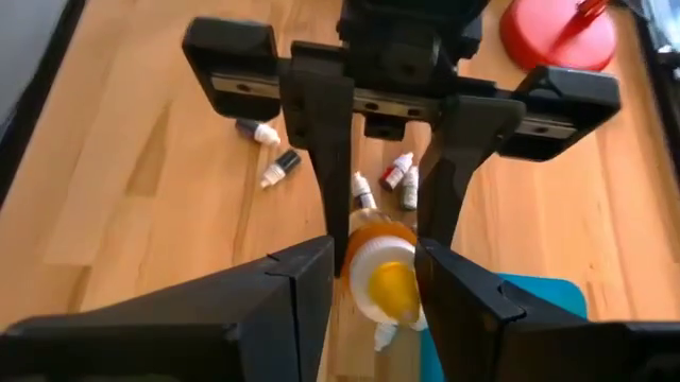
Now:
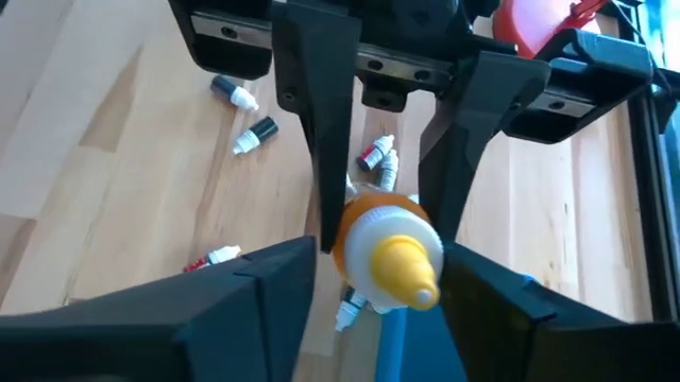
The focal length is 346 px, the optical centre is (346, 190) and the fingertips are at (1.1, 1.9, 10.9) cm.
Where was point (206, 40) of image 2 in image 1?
[224, 95]
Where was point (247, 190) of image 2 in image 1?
[277, 220]
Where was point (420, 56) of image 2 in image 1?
[411, 96]
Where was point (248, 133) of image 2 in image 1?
[273, 166]
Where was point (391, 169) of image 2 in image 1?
[413, 186]
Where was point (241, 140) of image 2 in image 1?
[268, 173]
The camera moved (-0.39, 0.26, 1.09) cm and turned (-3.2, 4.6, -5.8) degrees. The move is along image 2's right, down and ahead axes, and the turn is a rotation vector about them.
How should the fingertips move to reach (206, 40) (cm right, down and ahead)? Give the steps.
Same point in image 1: (224, 95)
Lens distortion: small
Corrected for the turn = (224, 95) rotated by (3.2, -4.6, 5.8) degrees = (201, 57)
Shift in y = 57 - 40 = 17 px
Pixels from centre = 57 - 190 = -133 px
Depth = (focal length * move down - pixels from centre * move ahead) / shift = (346 * 0.26 - (-133) * 1.09) / 17 = (89.96 - (-144.97)) / 17 = 234.93 / 17 = 13.8 cm
Right of the camera: about -5.7 cm
Down from the camera: about -6.1 cm
From the fingertips = (right, down, depth) - fingertips = (-5.7, -6.1, 13.8) - (1.1, 1.9, 10.9) = (-6.8, -8.0, 2.9) cm
Would the fingertips close on that exact spot? no
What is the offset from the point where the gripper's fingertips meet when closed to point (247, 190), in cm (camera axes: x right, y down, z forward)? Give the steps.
Same point in image 1: (277, 220)
Lens distortion: small
Corrected for the turn = (277, 220) rotated by (3.2, -4.6, 5.8) degrees = (246, 192)
Shift in y = 192 - 190 = 2 px, too small to triangulate
Estimated depth: about 32.6 cm
Right of the camera = (x - centre x) * depth / focal length = (247 - 346) * 32.6 / 346 = -9.3 cm
Down from the camera = (y - centre y) * depth / focal length = (190 - 190) * 32.6 / 346 = 0.0 cm
From the fingertips = (right, down, depth) - fingertips = (-9.3, 0.0, 32.6) - (1.1, 1.9, 10.9) = (-10.4, -1.9, 21.7) cm
Would the fingertips close on that exact spot? no
